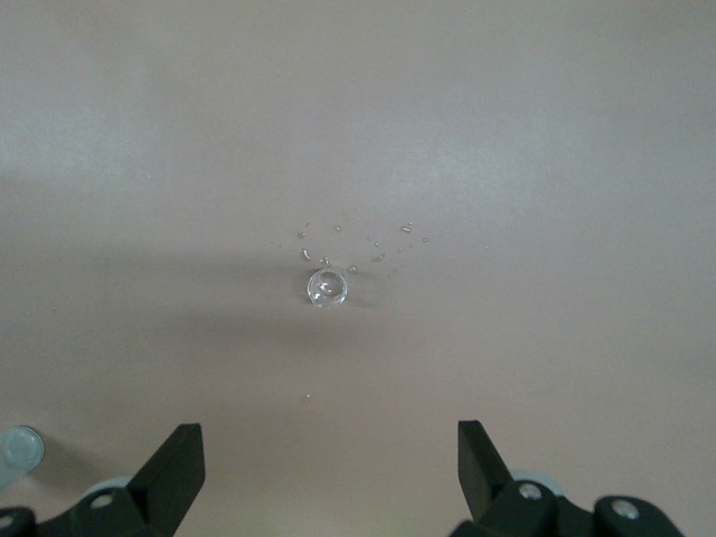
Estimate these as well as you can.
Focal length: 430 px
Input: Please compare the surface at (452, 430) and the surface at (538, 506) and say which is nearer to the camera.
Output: the surface at (538, 506)
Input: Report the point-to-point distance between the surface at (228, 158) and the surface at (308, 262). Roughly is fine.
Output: 18 cm
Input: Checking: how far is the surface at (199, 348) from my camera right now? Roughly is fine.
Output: 64 cm
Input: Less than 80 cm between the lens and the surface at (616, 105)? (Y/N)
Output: Y
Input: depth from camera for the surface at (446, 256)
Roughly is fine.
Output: 61 cm
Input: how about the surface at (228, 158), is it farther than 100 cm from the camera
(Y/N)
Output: N
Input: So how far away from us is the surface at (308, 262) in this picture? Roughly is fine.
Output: 62 cm
